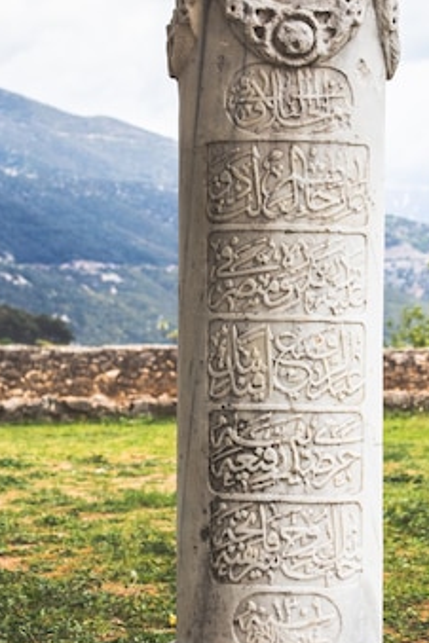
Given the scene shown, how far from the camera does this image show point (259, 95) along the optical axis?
5.35 meters

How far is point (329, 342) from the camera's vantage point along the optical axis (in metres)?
5.32

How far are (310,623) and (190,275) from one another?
1172 millimetres

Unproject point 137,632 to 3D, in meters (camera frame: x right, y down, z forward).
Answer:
(-0.38, 1.55, 8.42)

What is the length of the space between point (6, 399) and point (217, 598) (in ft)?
50.0

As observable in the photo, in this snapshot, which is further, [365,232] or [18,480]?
[18,480]

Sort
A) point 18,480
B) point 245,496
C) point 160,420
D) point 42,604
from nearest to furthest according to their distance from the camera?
point 245,496 < point 42,604 < point 18,480 < point 160,420

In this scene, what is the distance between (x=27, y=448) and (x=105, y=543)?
19.4 ft

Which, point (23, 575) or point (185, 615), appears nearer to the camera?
point (185, 615)

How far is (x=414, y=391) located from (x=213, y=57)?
48.6 feet

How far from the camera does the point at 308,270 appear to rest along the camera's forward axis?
530 cm

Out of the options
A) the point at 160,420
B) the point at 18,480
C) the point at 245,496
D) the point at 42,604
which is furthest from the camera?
the point at 160,420

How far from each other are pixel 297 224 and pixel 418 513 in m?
7.04

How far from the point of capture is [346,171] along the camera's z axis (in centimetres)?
538

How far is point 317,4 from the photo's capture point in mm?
5359

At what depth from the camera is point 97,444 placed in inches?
681

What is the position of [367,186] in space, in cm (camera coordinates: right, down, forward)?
(49, -44, 543)

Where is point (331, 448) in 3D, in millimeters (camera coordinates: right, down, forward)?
(369, 401, 5313)

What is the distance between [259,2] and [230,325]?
103 cm

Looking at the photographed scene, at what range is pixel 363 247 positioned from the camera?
17.8 feet

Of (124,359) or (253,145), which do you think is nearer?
(253,145)

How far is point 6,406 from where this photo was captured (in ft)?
63.9

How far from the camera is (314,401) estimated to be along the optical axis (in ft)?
17.4
